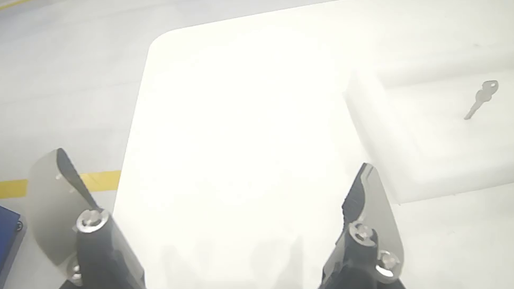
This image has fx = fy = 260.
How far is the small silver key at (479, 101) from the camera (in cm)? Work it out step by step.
True size ≈ 4.6 cm
Endpoints: (468, 119), (494, 80)
Apparent size = √((494 - 468)² + (119 - 80)²) = 47 px
Distance from the camera = focal length · true size / apparent size = 260 · 4.6 / 47 = 25.4 cm
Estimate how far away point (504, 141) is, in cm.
25.8
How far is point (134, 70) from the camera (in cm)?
161.0
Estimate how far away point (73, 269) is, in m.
0.080
